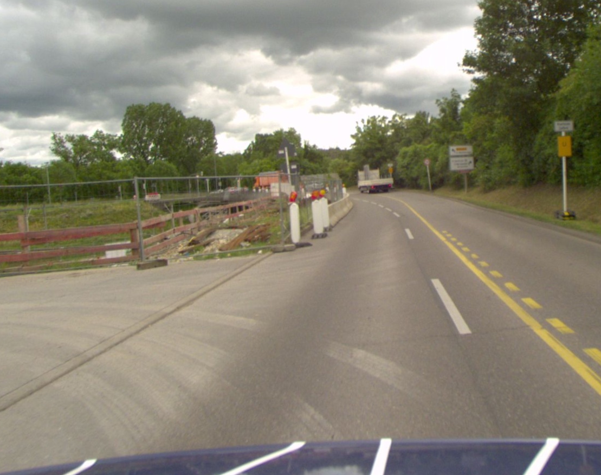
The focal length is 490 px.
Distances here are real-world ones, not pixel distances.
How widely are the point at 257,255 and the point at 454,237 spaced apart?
5532mm

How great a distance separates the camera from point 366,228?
19020mm

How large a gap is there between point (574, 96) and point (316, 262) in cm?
865

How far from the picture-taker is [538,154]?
59.8 ft

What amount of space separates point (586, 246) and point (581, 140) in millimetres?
7684

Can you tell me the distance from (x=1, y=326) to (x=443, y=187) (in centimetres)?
4057

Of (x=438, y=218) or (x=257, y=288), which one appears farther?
(x=438, y=218)

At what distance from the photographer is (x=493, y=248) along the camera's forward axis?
11053 millimetres

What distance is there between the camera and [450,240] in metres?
13.0

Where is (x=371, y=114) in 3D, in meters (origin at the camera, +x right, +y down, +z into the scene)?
(10.80, -17.70, 69.23)

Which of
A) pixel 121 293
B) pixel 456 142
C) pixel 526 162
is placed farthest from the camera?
pixel 456 142

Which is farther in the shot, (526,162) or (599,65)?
(526,162)

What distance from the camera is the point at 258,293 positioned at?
28.3 feet

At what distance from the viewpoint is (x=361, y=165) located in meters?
70.2

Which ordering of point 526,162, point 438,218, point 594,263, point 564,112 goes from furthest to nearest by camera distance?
1. point 526,162
2. point 438,218
3. point 564,112
4. point 594,263

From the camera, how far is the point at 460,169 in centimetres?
3447

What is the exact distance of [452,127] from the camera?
136 ft

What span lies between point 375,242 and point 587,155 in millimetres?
7162

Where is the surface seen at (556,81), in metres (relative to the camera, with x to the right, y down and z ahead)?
(10.53, -6.34, 18.15)

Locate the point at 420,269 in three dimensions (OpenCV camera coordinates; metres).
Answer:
(2.39, 0.60, 9.30)

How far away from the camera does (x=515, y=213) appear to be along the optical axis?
17.2 m

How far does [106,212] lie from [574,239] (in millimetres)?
82153
